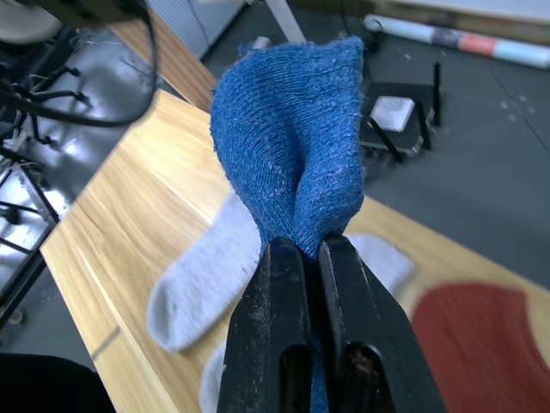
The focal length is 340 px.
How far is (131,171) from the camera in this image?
452 mm

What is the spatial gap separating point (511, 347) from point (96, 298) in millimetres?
394

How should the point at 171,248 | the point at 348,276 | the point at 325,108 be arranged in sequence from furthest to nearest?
the point at 171,248
the point at 325,108
the point at 348,276

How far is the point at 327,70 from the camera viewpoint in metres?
0.107

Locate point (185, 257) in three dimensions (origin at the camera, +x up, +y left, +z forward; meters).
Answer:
(-0.051, 0.090, 0.330)

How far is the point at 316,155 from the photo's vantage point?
0.102 m

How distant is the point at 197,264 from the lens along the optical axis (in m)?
0.321

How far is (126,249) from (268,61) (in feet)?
1.139

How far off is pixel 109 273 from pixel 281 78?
1.197 feet

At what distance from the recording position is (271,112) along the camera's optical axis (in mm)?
106

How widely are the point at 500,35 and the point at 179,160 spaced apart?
103.0 cm

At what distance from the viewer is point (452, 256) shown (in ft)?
0.754

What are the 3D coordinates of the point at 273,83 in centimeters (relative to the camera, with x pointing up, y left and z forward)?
(3.9, 0.1, 10.7)

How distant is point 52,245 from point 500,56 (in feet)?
3.857

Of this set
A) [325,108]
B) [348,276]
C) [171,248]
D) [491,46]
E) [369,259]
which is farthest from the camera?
[491,46]

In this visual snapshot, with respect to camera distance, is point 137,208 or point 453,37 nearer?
point 137,208

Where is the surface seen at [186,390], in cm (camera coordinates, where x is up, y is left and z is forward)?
(-15.7, 7.8, 28.4)

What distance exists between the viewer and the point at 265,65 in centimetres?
10.8

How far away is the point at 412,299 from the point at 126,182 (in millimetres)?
378

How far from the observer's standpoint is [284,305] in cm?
6.5

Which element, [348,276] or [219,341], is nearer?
[348,276]

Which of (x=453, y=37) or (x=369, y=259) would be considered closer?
(x=369, y=259)

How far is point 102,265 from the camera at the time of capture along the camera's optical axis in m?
0.401
